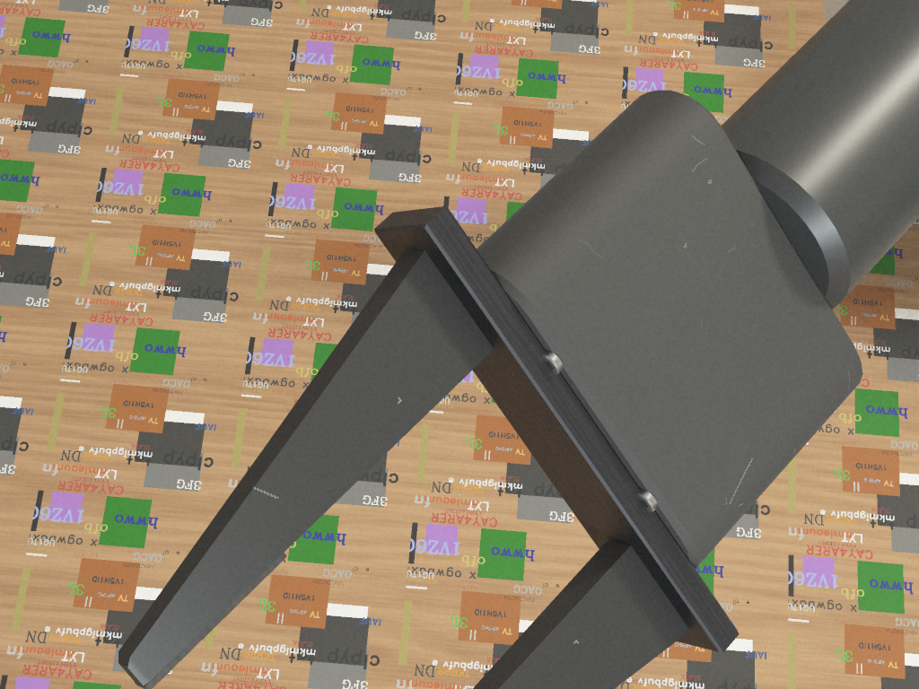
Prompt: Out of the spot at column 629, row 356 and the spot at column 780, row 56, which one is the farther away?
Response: the spot at column 780, row 56

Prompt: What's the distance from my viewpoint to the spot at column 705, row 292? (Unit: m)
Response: approximately 0.33 m

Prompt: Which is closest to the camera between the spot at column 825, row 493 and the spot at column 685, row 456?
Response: the spot at column 685, row 456

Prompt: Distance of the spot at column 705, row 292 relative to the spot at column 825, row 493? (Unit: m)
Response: approximately 1.18 m

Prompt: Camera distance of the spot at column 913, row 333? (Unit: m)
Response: approximately 1.54 m

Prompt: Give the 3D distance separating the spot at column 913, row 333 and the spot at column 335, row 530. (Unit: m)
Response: approximately 0.54 m

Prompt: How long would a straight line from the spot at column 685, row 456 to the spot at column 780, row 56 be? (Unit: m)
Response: approximately 1.40 m

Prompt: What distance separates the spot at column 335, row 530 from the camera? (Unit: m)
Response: approximately 1.45 m

